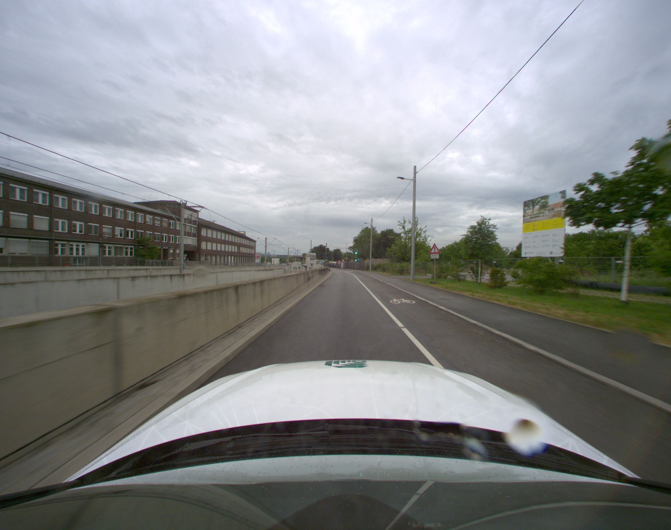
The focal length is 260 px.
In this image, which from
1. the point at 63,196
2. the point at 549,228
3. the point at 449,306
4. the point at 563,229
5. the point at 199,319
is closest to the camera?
the point at 199,319

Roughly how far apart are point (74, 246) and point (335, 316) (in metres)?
58.5

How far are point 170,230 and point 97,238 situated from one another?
20567 millimetres

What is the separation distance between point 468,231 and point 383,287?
6.85 meters

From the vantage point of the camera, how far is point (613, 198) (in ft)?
27.2

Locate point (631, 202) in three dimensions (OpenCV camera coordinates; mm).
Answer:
(10216, -2119, 8528)

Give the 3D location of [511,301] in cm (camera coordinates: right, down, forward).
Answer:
(653, 133, 930)

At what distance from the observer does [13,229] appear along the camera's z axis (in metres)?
36.7

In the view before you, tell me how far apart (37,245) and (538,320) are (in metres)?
60.1

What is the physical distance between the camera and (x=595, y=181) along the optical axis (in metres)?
9.21

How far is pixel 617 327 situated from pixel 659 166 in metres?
5.81

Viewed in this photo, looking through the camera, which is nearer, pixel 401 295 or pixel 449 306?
pixel 449 306

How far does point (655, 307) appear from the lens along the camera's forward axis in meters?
8.00

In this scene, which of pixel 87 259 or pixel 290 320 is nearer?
pixel 290 320

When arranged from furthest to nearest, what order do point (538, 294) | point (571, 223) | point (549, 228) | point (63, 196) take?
1. point (63, 196)
2. point (549, 228)
3. point (538, 294)
4. point (571, 223)

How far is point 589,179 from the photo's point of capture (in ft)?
30.4

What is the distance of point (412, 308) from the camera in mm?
8660

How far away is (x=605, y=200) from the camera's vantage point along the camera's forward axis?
8446mm

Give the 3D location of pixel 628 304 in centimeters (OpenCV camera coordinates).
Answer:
(980, 130, 827)

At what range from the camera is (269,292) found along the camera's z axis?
8.09m

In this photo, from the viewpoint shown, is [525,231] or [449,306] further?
[525,231]

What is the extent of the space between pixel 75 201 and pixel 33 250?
11675 millimetres

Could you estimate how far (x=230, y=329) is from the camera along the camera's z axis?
5.36 metres
